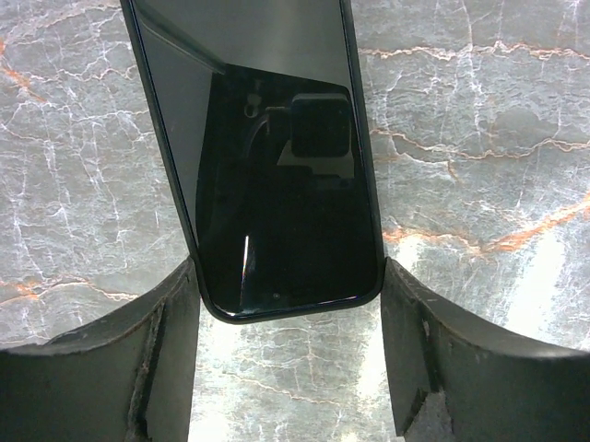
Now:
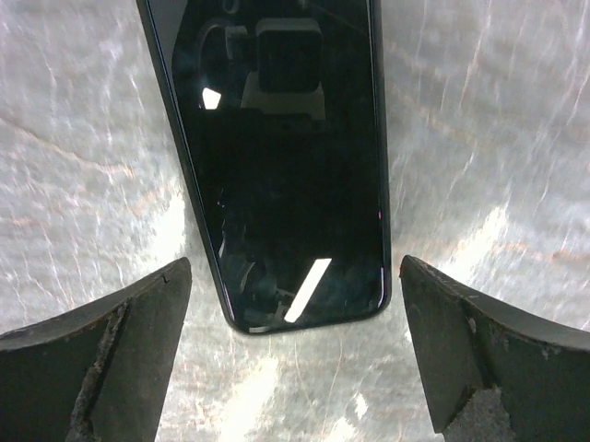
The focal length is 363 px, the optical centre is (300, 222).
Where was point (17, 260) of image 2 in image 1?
out of view
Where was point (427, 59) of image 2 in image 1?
[271, 359]
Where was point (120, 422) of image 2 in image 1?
on the gripper
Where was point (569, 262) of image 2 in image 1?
out of view
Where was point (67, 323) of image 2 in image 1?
on the gripper
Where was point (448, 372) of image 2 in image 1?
on the gripper
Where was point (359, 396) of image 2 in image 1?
out of view
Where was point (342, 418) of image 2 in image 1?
out of view
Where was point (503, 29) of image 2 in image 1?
[324, 328]
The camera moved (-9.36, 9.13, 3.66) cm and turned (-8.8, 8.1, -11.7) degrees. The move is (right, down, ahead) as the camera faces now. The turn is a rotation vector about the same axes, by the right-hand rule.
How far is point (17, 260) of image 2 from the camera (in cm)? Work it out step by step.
Same point in image 1: out of view, so can't triangulate
Depth by eye ≈ 15.7 cm
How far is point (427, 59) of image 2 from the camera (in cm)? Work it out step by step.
Same point in image 1: (271, 359)
Lens distortion: small
With the camera's turn undone = (271, 359) rotated by (8.8, -8.1, 11.7) degrees = (200, 288)
Parallax in y = 288 - 59 = 229 px
Pixels from centre = 288 - 222 = 66 px
Depth = (focal length * move down - pixels from centre * move ahead) / parallax = (363 * 9.13 - 66 * 3.66) / 229 = (3314.19 - 241.56) / 229 = 3072.63 / 229 = 13.4 cm
